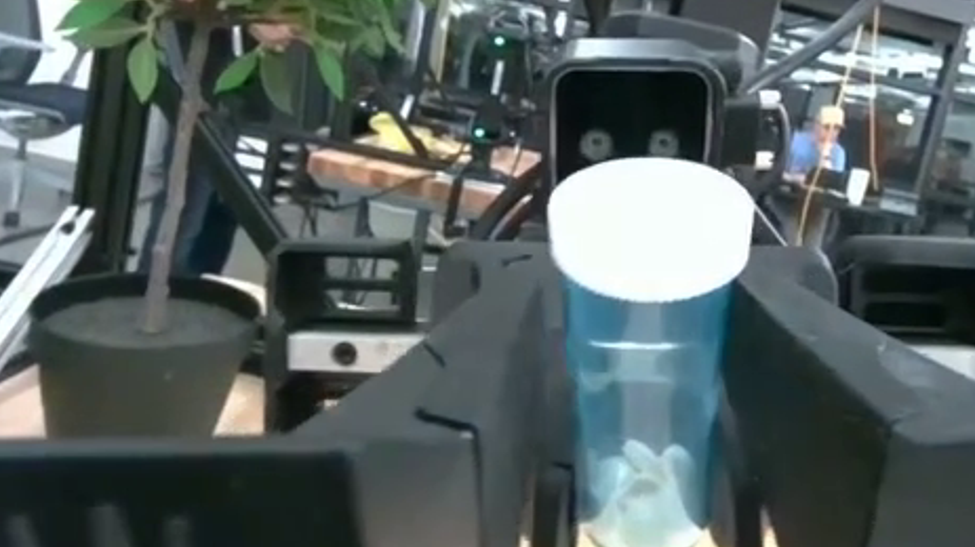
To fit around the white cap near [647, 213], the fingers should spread 2.6 centimetres.
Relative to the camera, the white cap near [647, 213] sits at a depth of 8.9 centimetres.
